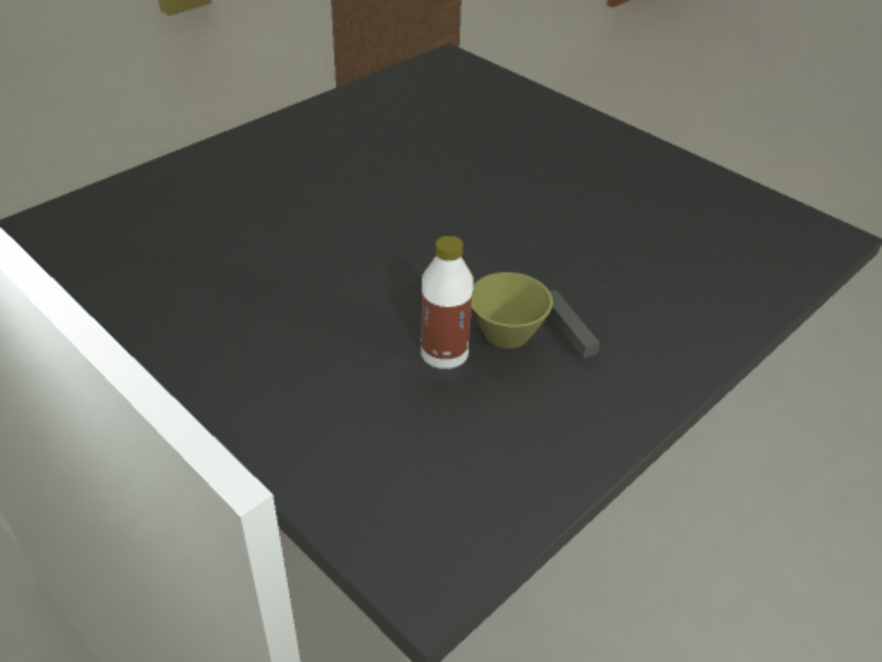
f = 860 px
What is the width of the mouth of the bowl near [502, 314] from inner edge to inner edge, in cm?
10 centimeters

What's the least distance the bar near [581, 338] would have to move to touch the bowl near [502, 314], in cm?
3 centimeters

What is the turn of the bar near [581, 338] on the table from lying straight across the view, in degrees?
66 deg

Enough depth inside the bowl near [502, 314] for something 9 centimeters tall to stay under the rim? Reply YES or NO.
NO

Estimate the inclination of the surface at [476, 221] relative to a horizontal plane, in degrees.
0 deg

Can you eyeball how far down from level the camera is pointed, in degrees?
42 deg

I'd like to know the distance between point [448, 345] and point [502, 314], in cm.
12 centimeters

